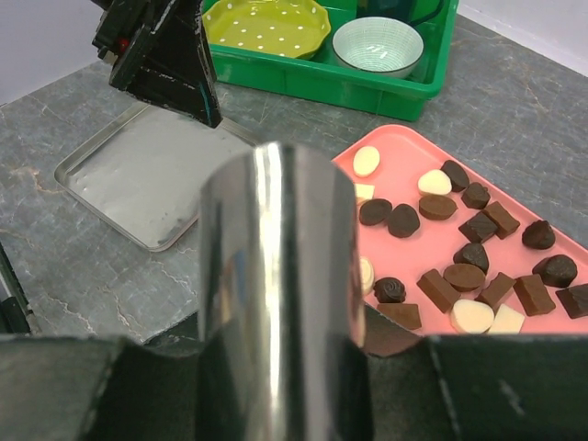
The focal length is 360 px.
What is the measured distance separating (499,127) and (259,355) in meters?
0.477

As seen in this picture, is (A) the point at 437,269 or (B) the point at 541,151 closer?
(A) the point at 437,269

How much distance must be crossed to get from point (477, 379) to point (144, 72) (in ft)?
0.875

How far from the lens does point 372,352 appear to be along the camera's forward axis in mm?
63

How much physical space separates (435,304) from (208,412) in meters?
0.305

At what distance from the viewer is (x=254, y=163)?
0.298 feet

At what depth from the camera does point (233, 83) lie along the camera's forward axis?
1.613 ft

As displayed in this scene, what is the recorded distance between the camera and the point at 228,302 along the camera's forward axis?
0.077 meters

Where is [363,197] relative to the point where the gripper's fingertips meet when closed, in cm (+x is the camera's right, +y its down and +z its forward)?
(7.5, -4.5, 22.0)

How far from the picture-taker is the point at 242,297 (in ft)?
0.247

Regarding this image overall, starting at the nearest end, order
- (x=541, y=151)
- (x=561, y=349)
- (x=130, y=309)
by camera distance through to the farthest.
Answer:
1. (x=561, y=349)
2. (x=130, y=309)
3. (x=541, y=151)

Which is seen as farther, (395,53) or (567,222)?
(395,53)

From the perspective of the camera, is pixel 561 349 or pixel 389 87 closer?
pixel 561 349

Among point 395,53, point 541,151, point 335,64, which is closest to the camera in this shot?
point 541,151

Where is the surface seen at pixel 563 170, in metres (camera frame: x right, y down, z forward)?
(0.309, -0.058, 0.405)

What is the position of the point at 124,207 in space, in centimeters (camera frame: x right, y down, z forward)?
(-18.7, -1.6, 39.8)

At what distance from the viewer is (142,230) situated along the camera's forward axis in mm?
382

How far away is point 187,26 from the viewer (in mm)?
228

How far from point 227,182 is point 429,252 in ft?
1.009

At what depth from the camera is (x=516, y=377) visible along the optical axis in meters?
0.032

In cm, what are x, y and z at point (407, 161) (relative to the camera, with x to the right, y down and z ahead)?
(13.3, -6.9, 41.4)

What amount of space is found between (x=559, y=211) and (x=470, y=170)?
0.332 feet

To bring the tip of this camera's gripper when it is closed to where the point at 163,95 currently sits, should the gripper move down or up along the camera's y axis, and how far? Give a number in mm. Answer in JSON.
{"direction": "up", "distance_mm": 112}

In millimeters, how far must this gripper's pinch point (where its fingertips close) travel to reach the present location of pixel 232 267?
71

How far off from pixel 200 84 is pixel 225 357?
236mm

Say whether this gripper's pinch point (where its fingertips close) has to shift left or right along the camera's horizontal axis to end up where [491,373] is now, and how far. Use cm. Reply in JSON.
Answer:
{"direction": "right", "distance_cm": 2.0}

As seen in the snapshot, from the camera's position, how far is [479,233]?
351mm
